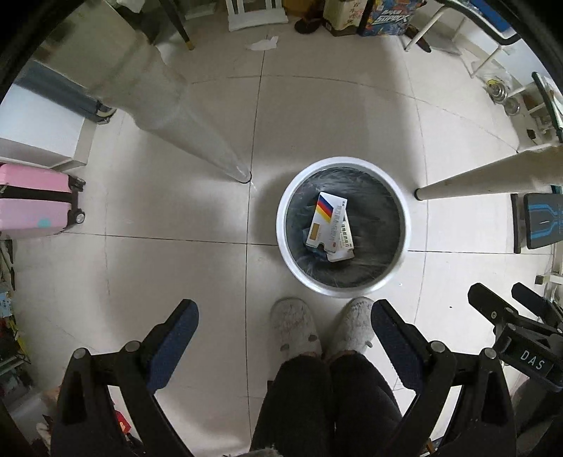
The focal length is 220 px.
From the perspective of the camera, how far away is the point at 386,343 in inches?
3.66

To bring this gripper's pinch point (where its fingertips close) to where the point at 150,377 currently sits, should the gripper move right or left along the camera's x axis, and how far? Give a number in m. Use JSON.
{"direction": "left", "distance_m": 0.052}

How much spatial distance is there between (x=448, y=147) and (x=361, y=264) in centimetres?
63.5

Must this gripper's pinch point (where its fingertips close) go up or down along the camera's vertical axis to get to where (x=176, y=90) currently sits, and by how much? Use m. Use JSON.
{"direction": "up", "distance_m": 0.175}

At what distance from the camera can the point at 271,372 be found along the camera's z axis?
25.23 inches

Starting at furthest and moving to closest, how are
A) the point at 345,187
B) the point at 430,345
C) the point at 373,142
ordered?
the point at 373,142 > the point at 345,187 > the point at 430,345

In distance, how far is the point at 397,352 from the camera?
0.264 ft

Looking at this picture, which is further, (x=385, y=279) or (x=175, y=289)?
(x=175, y=289)

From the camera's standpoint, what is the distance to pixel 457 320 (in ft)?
2.06

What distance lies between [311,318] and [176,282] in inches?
17.14

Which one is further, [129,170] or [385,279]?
[129,170]

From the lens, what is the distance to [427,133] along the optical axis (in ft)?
1.95

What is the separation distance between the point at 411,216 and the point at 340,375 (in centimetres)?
52.1

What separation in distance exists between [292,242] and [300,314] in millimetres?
266

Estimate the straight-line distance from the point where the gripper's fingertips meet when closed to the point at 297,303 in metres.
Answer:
0.49

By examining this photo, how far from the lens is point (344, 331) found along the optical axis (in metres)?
0.58

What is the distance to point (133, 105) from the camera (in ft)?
0.42

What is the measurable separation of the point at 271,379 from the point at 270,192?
2.075 feet

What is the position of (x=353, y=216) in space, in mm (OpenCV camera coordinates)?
(178, -55, 526)

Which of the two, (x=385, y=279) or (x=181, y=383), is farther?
(x=181, y=383)

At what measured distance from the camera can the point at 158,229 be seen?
0.62 m

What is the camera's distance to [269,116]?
0.61m

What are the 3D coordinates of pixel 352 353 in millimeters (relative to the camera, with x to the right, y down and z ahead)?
(201, 330, 537)

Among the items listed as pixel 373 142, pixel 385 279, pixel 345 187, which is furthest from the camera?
pixel 373 142

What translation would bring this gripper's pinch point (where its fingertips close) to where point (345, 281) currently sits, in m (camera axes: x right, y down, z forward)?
(0.124, 0.049, 0.275)

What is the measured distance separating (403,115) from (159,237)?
0.94 m

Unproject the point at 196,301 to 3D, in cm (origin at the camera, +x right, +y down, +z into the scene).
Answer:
(-27.6, 20.0, 63.1)
